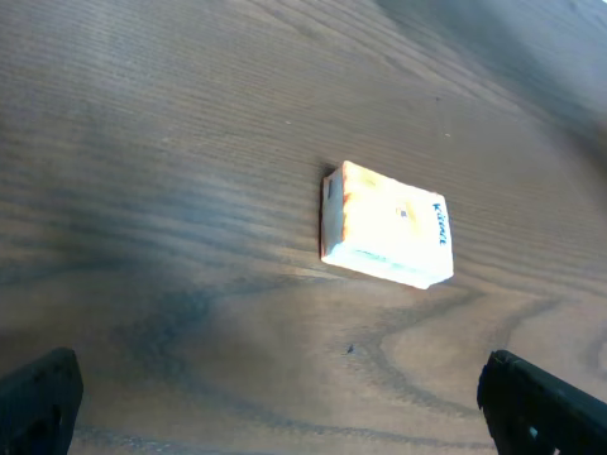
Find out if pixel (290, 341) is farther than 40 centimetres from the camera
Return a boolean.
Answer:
false
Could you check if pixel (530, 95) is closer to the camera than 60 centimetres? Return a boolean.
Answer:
true
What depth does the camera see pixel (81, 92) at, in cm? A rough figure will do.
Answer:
19 centimetres
